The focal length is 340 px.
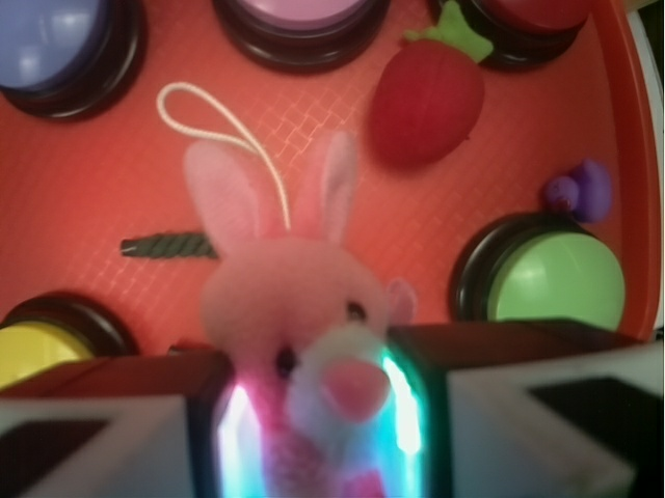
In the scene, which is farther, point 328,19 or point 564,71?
point 564,71

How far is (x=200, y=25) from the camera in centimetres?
16.0

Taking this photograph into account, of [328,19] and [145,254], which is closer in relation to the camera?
[328,19]

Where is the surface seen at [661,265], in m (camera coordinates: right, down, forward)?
(0.205, 0.007, 0.182)

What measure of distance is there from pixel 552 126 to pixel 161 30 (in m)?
0.208

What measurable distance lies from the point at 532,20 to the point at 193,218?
0.597ft

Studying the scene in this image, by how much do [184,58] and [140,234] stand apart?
90 mm

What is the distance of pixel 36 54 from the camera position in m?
0.131

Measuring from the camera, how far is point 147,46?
0.524 feet

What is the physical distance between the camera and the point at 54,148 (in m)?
0.165

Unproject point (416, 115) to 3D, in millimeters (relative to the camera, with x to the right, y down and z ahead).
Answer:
(40, -55, 133)

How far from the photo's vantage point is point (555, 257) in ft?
0.497

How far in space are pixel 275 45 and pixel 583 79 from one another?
0.550ft

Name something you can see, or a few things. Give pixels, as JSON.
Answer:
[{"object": "pink plush bunny", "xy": [290, 300]}, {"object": "pink button", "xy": [300, 14]}]

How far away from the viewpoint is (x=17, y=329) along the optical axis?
15.1cm

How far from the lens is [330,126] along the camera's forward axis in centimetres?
17.0

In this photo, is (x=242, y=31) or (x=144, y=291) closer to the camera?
(x=242, y=31)

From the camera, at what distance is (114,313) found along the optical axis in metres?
0.178
